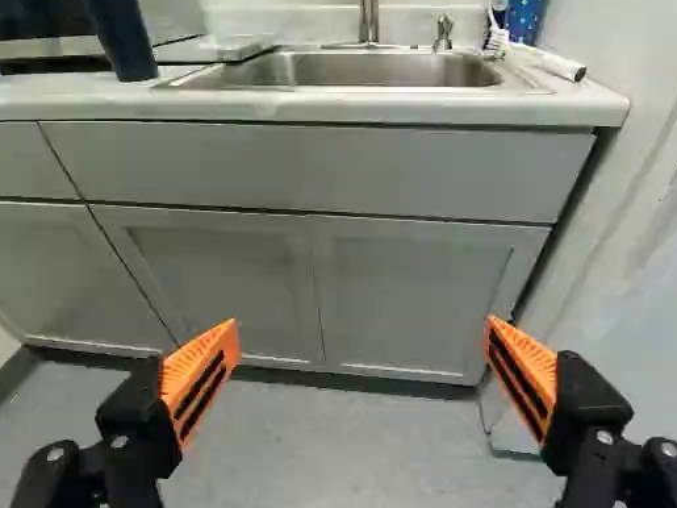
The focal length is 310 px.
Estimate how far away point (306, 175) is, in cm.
54.8
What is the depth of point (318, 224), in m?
0.61
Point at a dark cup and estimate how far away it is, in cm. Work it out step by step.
Position in the image: (118, 17)
Edge pixels: (95, 28), (140, 14)
Apparent size = sqrt((140 - 95)^2 + (28 - 14)^2) = 47 px
Actual size ≈ 7.6 cm
Depth = focal length * actual size / apparent size = 310 * 7.6 / 47 = 50.1 cm
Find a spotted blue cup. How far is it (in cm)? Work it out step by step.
Position in the image: (527, 9)
Edge pixels: (508, 6), (545, 11)
Apparent size = sqrt((545 - 508)^2 + (11 - 6)^2) = 37 px
Actual size ≈ 8.5 cm
Depth = focal length * actual size / apparent size = 310 * 8.5 / 37 = 71.2 cm
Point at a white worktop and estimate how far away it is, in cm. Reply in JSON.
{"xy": [7, 103], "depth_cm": 51.1}
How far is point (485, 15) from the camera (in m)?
0.85
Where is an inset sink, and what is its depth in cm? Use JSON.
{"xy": [380, 70], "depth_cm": 83.9}
